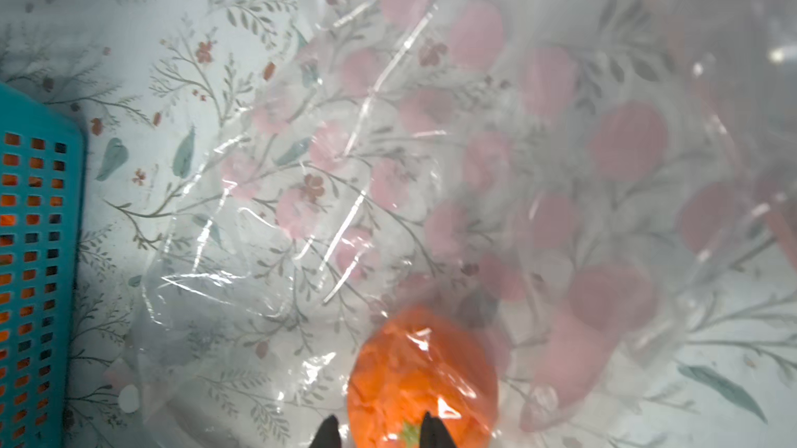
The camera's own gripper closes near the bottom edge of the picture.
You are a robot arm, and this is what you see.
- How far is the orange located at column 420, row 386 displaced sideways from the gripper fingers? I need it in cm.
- Right: 1.3 centimeters.
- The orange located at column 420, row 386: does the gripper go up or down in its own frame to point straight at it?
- Down.
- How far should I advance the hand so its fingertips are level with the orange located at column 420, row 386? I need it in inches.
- 1.5 inches.
